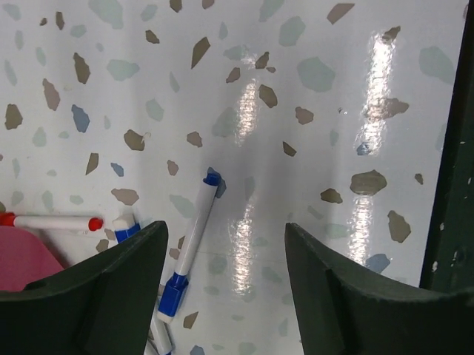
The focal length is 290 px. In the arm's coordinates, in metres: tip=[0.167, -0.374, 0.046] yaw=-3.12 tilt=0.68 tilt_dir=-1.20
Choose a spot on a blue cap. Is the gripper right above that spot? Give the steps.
Blue cap: at (175, 288)
Spot straight below the gripper: (242, 208)
Error right in the picture ≈ -0.043 m
Error up in the picture ≈ -0.057 m
Picture right, in the arm's axes = (cos(yaw), sin(yaw)) = (cos(-3.12), sin(-3.12)) = (-1.000, -0.022)
Picture up, in the arm's axes = (-sin(yaw), cos(yaw)) = (0.022, -1.000)
Move = error right · picture right + error up · picture up = -0.043 · (-1.000, -0.022) + (-0.057) · (0.022, -1.000) = (0.042, 0.058) m
Target = tip + move = (0.167, -0.374) + (0.042, 0.058) = (0.209, -0.316) m
Length of the move = √(0.042² + 0.058²) = 0.072 m
Lined up (within 0.02 m)? 0.072 ≥ 0.02, so no
